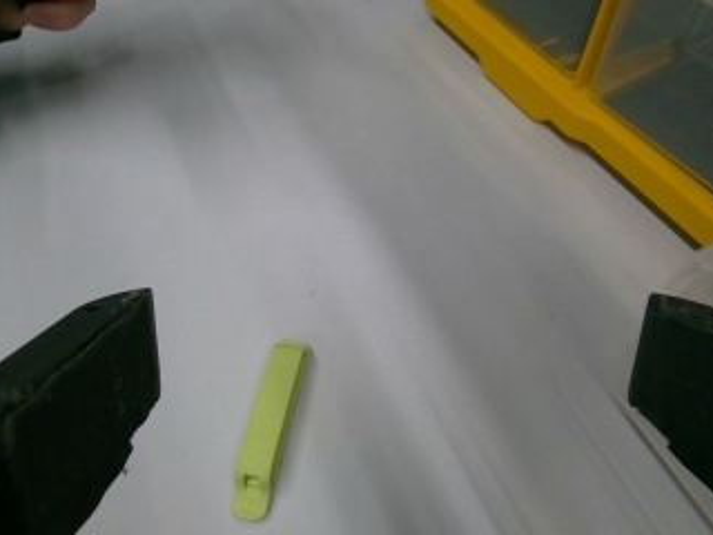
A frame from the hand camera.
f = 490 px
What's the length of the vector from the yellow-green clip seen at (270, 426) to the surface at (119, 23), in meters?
0.330

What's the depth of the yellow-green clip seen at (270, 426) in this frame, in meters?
0.181

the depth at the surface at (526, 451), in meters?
0.178

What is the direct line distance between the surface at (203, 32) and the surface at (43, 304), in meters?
0.218

